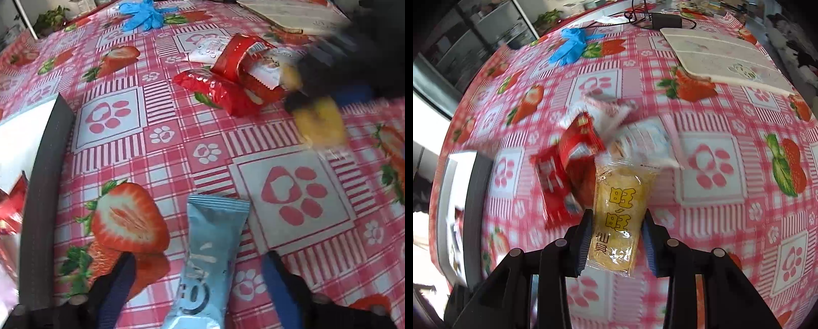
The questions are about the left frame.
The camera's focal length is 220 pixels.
The distance from the camera to the white tray near 41,187 comes out to 13.0cm.
The distance from the camera to the light blue snack packet near 204,276 comes out to 10.2cm.
The distance from the camera to the yellow packet near 320,121 comes out to 14.5cm.
The distance from the camera to the spot at pixel 225,314 comes out to 9.1cm.
The distance from the camera to the spot at pixel 276,142 comes out to 16.1cm.
The distance from the camera to the spot at pixel 310,229 comes out to 12.3cm.
The yellow packet near 320,121 lies at a distance from the light blue snack packet near 204,276 of about 13.2cm.
